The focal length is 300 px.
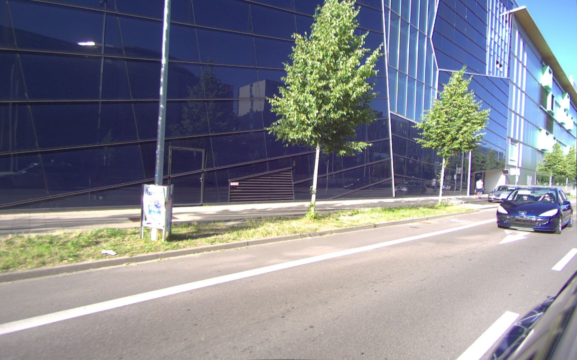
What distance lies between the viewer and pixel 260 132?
44.4 ft

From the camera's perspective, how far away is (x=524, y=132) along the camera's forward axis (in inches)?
1724

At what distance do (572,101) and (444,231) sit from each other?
284 ft

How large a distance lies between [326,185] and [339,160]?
5.68 ft

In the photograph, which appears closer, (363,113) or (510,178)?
(363,113)

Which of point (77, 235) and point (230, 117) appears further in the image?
point (230, 117)

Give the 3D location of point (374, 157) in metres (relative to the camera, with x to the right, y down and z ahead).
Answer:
(5.86, -1.22, 19.38)

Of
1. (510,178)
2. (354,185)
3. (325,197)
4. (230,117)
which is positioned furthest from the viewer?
(510,178)

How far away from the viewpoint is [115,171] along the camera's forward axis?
9.86 meters

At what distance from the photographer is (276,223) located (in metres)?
8.82

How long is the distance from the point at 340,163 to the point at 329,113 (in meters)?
8.14

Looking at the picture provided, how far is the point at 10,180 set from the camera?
8243mm

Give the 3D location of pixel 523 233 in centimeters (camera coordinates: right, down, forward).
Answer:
(741, 171, 924)

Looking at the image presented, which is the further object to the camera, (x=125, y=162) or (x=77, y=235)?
(x=125, y=162)

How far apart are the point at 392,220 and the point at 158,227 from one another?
7935 mm

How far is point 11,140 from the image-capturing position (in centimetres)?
822

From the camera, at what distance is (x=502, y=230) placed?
9900mm

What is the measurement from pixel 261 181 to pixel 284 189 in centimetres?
153

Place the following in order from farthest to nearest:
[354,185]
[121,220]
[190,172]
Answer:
1. [354,185]
2. [190,172]
3. [121,220]

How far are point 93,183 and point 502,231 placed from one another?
43.1 feet

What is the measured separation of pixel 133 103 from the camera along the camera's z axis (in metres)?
10.2

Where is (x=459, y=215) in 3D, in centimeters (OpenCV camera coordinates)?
(808, 175, 1381)

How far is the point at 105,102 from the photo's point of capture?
9603 millimetres
